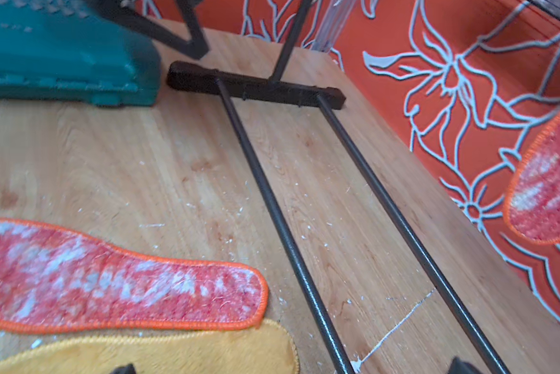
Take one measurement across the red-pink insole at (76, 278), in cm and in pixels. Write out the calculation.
Physical size: about 7.0 cm
Opposite edges: (68, 330), (83, 234)
Size in the image = sqrt((83 - 68)^2 + (330 - 234)^2) = 97 px
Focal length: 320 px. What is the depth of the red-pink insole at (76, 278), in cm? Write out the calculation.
Depth = focal length * physical size / size in the image = 320 * 7.0 / 97 = 23.1 cm
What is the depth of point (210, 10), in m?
0.635
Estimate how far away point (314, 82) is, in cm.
64.0
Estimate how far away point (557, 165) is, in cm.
23.1
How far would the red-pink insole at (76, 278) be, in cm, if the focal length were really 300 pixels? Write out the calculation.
Depth = focal length * physical size / size in the image = 300 * 7.0 / 97 = 21.6 cm
